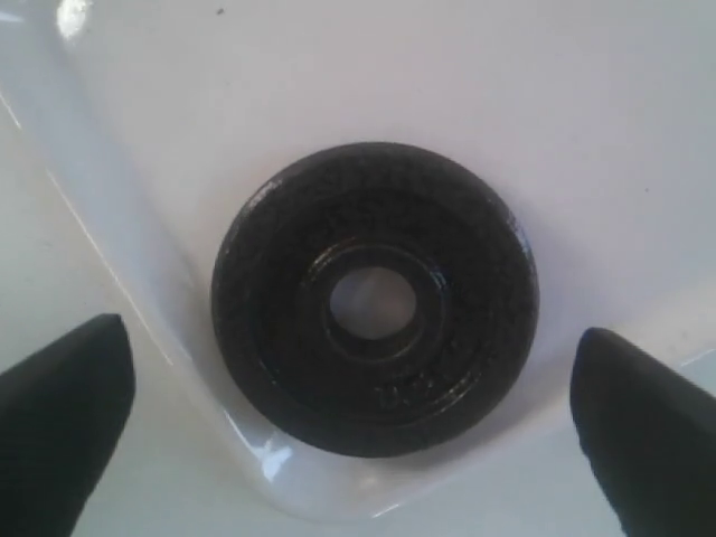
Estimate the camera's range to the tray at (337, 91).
17.4 cm
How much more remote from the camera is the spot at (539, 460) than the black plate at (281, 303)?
3.0 cm
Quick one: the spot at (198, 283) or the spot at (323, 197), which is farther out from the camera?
the spot at (198, 283)
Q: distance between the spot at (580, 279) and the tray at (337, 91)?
9.9 cm
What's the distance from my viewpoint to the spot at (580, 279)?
18.1 cm
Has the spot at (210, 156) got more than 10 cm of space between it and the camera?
yes
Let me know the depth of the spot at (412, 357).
16.2 cm
